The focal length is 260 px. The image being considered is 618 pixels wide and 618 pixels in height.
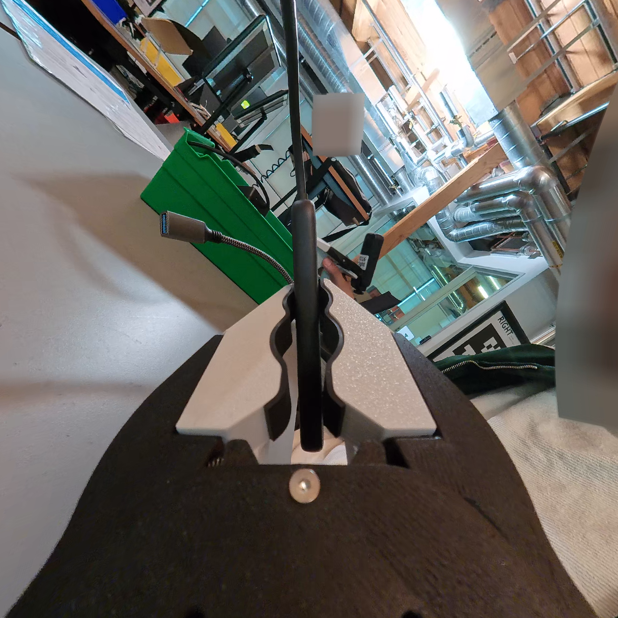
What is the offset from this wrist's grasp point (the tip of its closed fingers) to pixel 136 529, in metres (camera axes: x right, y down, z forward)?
(-0.030, 0.052, -0.108)

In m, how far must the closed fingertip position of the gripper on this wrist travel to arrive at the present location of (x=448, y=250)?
4.765

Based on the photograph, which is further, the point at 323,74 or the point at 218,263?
the point at 323,74

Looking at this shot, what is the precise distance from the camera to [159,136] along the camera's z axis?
0.624m

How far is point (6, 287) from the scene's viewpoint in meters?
0.135

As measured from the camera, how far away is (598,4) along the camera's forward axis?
1.847 m

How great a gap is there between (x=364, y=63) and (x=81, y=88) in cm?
500.0

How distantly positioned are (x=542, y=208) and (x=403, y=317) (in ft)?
7.281

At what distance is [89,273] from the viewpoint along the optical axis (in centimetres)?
18.5

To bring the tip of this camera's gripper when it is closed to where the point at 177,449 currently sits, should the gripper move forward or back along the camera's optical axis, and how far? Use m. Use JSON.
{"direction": "back", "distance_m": 0.093}

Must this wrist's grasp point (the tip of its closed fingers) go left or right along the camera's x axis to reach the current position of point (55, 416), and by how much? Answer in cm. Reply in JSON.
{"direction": "left", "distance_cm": 11.5}

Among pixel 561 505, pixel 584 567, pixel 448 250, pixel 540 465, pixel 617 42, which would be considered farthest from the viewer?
pixel 448 250

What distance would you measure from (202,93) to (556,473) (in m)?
4.037

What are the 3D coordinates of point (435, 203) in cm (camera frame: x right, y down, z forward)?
(136.4, -113.9, 279.2)

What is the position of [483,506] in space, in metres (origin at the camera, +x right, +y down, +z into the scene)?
(0.034, 0.039, 0.051)

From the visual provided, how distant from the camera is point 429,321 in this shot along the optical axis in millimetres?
4459

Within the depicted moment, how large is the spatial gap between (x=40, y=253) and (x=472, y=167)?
3.456 metres

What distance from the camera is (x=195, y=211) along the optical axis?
342 millimetres

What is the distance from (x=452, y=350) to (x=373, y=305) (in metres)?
1.324

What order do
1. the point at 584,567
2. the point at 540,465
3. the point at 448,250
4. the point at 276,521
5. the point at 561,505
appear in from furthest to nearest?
the point at 448,250, the point at 540,465, the point at 561,505, the point at 584,567, the point at 276,521

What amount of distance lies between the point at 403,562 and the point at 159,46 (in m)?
3.214

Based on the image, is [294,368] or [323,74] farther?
[323,74]

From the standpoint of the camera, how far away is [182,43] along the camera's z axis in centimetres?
201.8

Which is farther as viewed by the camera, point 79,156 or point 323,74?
point 323,74

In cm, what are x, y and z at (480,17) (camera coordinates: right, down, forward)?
(128.4, -218.7, 194.6)

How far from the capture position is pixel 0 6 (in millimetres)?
364

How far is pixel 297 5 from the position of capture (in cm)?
392.2
